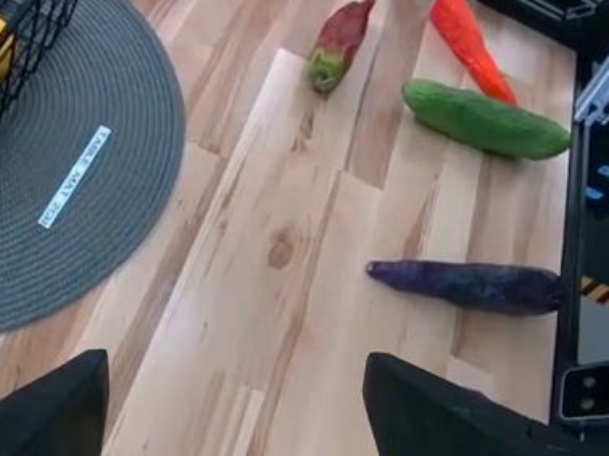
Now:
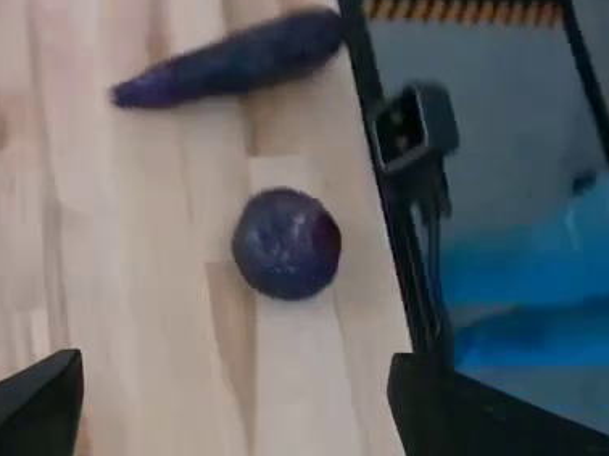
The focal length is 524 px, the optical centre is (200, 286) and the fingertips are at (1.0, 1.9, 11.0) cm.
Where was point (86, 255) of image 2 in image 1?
[306, 369]
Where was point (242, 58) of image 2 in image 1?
[478, 284]
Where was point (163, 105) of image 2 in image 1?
[402, 289]
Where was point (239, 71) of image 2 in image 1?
[472, 292]
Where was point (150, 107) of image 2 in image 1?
[393, 286]
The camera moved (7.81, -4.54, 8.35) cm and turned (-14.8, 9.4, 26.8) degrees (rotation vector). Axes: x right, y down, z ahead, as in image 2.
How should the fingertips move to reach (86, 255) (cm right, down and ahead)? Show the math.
Match in image 1: (306, 369)
Lens distortion: small
Without the rotation = (306, 369) rotated by (14.8, -9.4, -26.8) degrees = (216, 201)
Disparity in x = 216 - 86 = 130 px
Pixels from centre = 216 - 200 = 16 px
Depth = (focal length * move right - pixels from centre * move ahead) / disparity = (524 * 7.81 - 16 * 8.35) / 130 = (4092.44 - 133.6) / 130 = 3958.84 / 130 = 30.5 cm
Right of the camera = (x - centre x) * depth / focal length = (86 - 200) * 30.5 / 524 = -6.6 cm
Down from the camera = (y - centre y) * depth / focal length = (255 - 286) * 30.5 / 524 = -1.8 cm
Offset = (right, down, depth) - fingertips = (-6.6, -1.8, 30.5) - (1.0, 1.9, 11.0) = (-7.6, -3.7, 19.5) cm
Is that point where the fingertips would close? no
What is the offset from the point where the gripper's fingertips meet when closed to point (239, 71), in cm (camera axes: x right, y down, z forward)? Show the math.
Match in image 1: (472, 292)
Lens distortion: small
Without the rotation = (472, 292) rotated by (14.8, -9.4, -26.8) degrees = (329, 58)
Disparity in x = 329 - 239 = 90 px
Pixels from centre = 329 - 200 = 129 px
Depth = (focal length * move right - pixels from centre * move ahead) / disparity = (524 * 7.81 - 129 * 8.35) / 90 = (4092.44 - 1077.15) / 90 = 3015.29 / 90 = 33.5 cm
Right of the camera = (x - centre x) * depth / focal length = (239 - 200) * 33.5 / 524 = 2.5 cm
Down from the camera = (y - centre y) * depth / focal length = (71 - 286) * 33.5 / 524 = -13.7 cm
Offset = (right, down, depth) - fingertips = (2.5, -13.7, 33.5) - (1.0, 1.9, 11.0) = (1.5, -15.6, 22.5) cm
Is that point where the fingertips would close? no
